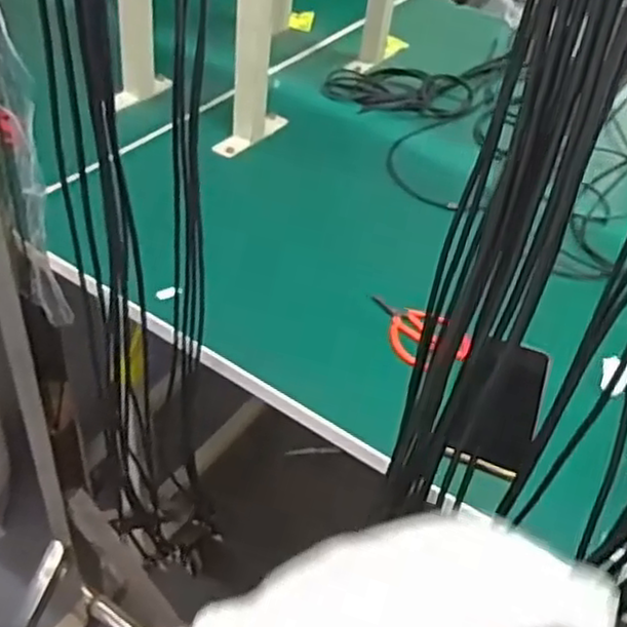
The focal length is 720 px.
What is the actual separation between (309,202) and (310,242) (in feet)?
0.181

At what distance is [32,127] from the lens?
0.521 metres

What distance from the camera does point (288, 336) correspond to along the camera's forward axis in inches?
40.30

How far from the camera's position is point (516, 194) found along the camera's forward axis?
0.274 meters

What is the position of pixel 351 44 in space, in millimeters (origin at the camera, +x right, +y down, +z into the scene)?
(60, -451, 1237)

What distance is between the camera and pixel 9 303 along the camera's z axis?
0.645m

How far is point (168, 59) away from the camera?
103.1 cm

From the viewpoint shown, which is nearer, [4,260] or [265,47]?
[4,260]

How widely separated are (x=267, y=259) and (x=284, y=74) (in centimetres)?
31.1

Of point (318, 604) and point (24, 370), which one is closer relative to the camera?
point (318, 604)

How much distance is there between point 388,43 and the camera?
1.161 m

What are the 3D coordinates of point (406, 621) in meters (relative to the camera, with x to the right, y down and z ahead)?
(0.030, 0.100, 0.230)

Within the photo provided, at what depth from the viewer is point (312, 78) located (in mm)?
1115

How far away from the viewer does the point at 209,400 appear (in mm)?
1322

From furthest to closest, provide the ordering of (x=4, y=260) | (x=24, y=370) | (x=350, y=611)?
1. (x=24, y=370)
2. (x=4, y=260)
3. (x=350, y=611)

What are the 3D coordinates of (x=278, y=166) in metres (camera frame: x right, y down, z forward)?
(-0.049, -0.193, 0.962)

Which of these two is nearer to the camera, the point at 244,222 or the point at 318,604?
the point at 318,604

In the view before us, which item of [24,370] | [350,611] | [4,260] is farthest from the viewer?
[24,370]

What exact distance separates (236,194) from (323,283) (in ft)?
0.571

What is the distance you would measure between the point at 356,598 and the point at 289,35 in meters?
1.120

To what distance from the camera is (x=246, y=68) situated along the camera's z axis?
2.904ft

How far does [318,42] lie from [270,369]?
575 millimetres

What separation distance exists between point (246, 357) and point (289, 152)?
29.1 centimetres
